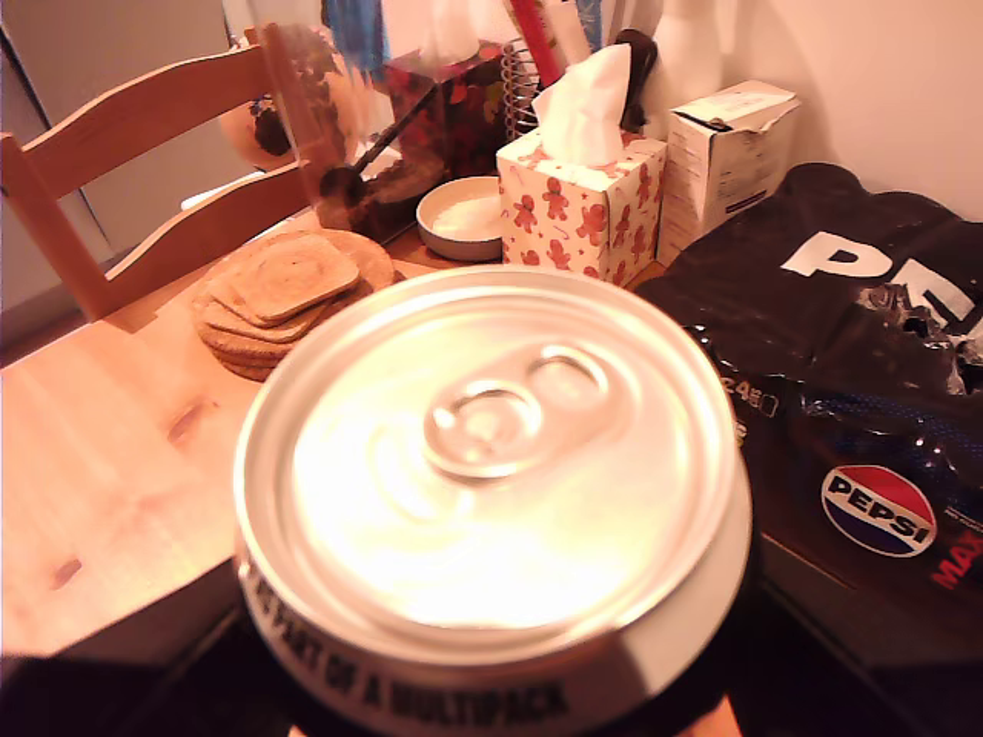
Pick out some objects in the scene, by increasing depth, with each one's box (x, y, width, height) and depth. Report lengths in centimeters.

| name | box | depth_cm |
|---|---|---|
| black Pepsi multipack | [637, 164, 346, 479] | 42.3 |
| tissue box | [657, 81, 143, 185] | 55.9 |
| tissue box | [498, 131, 169, 155] | 57.1 |
| white bottle | [640, 0, 82, 140] | 58.5 |
| round cork coaster | [218, 358, 55, 24] | 59.8 |
| small white bowl | [416, 177, 86, 86] | 68.8 |
| wooden chair | [0, 45, 309, 274] | 69.1 |
| clear plastic container | [247, 0, 258, 243] | 71.5 |
| black spoon | [319, 84, 119, 122] | 72.7 |
| tissue box | [384, 41, 121, 137] | 76.9 |

